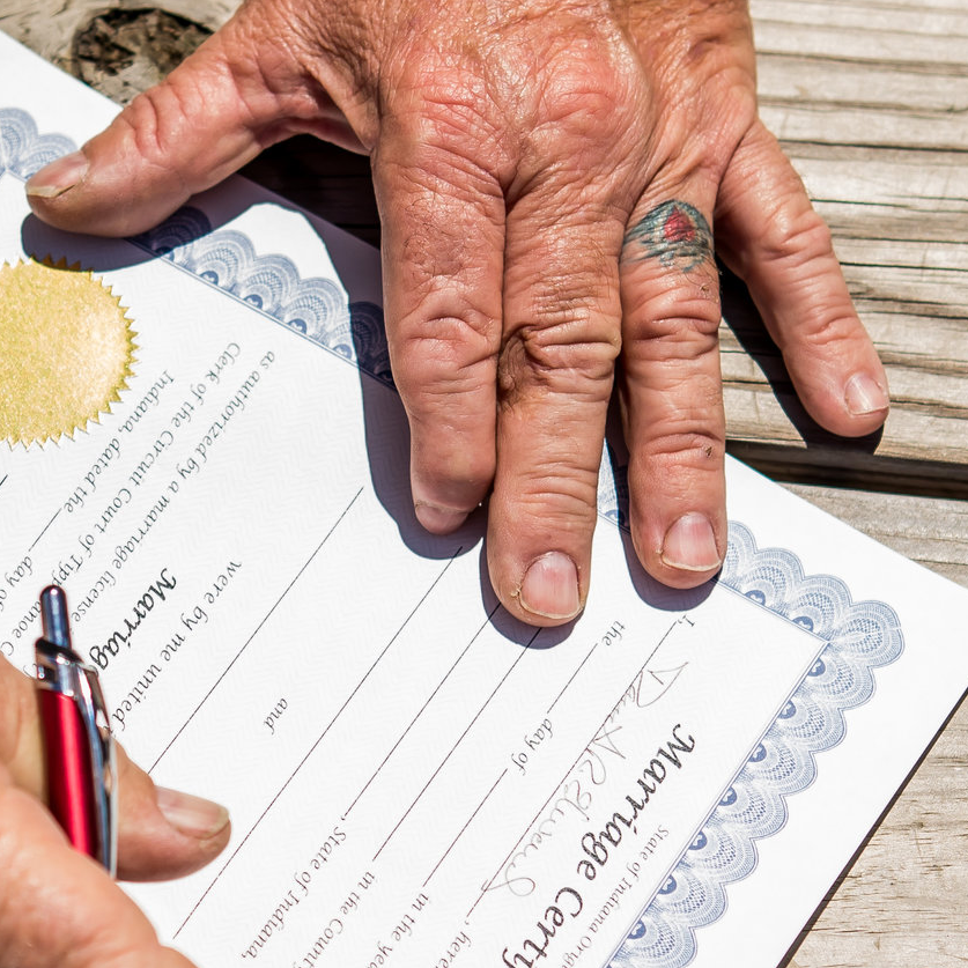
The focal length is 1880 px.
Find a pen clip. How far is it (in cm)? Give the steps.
Position in the image: (87, 721)
Opposite edges: (46, 589), (112, 871)
Size in the image = √((112 - 46)² + (871 - 589)²) = 290 px
Real size ≈ 6.0 cm
Depth = focal length × real size / size in the image = 1880 × 6.0 / 290 = 38.9 cm
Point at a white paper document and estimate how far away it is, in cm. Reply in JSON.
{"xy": [332, 678], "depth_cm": 41.7}
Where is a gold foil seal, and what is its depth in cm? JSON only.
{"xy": [31, 352], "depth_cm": 43.5}
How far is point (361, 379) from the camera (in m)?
0.436
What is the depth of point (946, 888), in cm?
42.2
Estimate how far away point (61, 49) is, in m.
0.463
